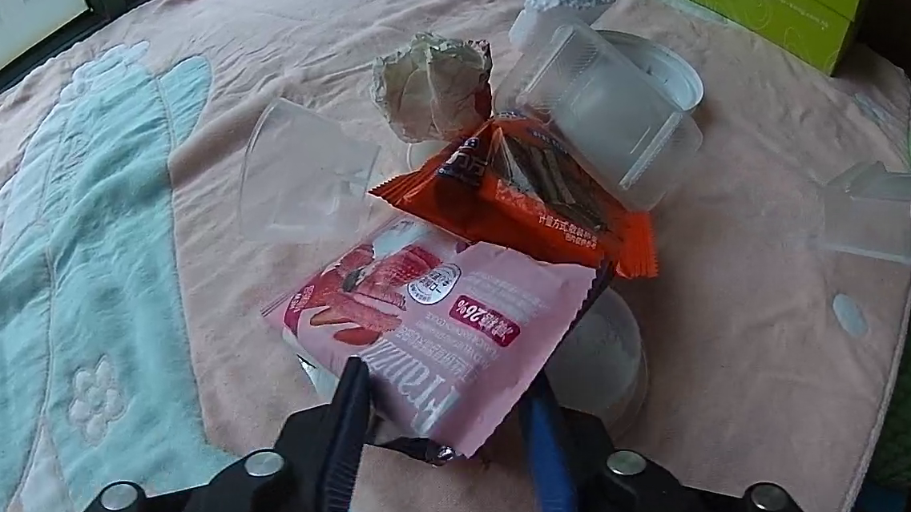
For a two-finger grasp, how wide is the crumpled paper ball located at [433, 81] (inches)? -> About 2.0 in, judging by the image.
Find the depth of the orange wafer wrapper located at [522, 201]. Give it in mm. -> Close to 163 mm.
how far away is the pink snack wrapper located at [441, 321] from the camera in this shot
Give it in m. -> 0.126 m, roughly.
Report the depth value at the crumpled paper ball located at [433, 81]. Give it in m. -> That's 0.195 m.
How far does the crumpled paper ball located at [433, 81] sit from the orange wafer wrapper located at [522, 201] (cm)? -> 6.9 cm or so.
